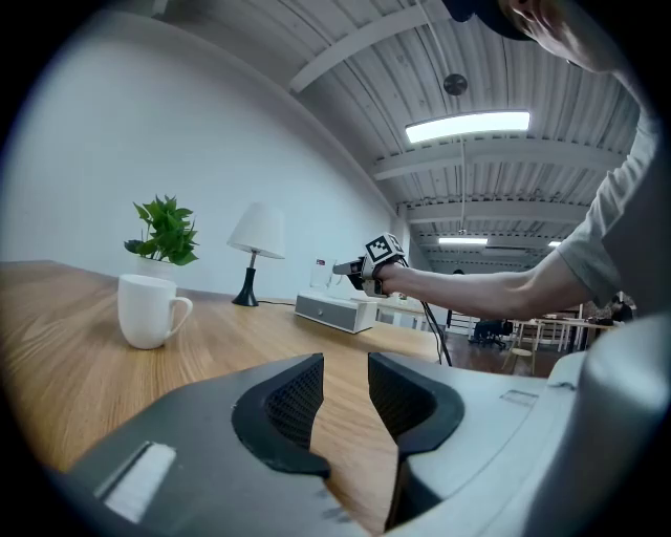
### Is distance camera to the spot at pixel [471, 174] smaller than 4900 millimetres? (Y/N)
Y

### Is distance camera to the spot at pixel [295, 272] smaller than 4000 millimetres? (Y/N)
Y

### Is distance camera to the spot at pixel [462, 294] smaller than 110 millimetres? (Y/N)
N

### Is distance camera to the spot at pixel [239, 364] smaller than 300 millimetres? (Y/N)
Y

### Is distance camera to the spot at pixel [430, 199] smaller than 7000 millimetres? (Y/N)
Y

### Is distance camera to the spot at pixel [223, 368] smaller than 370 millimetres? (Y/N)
Y

